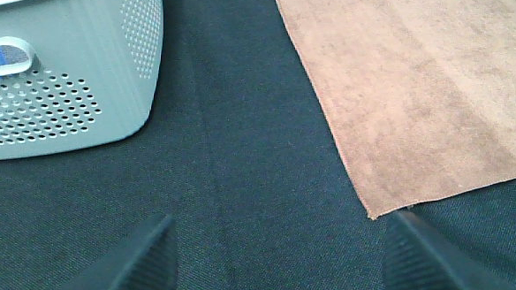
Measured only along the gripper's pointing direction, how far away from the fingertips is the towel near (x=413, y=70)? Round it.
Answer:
16 inches
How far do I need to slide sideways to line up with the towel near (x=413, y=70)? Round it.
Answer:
right by 6 inches
